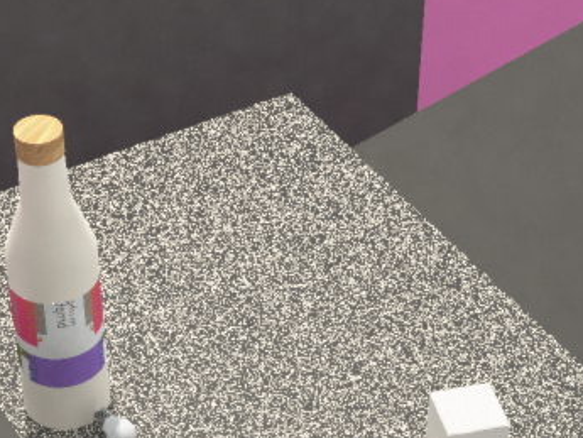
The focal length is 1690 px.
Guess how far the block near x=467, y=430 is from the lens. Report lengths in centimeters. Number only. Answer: 109.6
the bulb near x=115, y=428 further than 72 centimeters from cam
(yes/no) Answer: Yes.
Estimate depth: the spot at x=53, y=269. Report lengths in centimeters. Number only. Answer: 106.4
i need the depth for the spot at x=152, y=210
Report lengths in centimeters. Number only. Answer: 134.1
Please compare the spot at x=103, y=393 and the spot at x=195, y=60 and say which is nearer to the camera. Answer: spot at x=103, y=393
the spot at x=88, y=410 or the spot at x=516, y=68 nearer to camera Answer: spot at x=88, y=410
